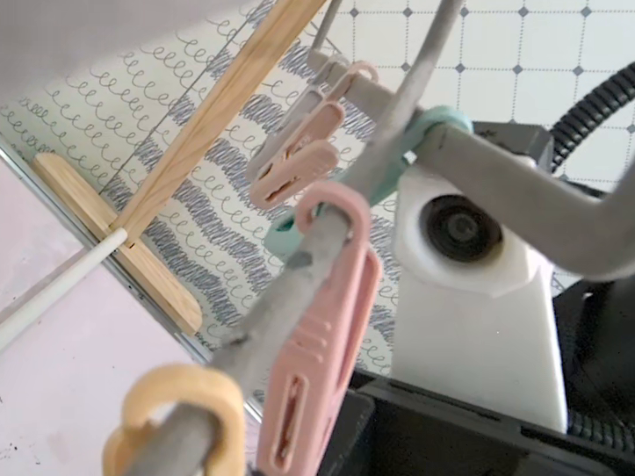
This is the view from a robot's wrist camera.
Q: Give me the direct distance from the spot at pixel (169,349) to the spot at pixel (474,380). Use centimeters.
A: 37.0 cm.
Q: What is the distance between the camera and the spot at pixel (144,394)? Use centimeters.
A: 7.2 cm.
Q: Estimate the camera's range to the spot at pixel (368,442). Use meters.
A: 0.197 m.
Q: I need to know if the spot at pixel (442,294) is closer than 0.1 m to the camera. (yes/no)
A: No.
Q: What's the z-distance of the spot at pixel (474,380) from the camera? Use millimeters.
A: 204 mm.
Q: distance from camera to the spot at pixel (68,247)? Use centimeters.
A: 48.7 cm.
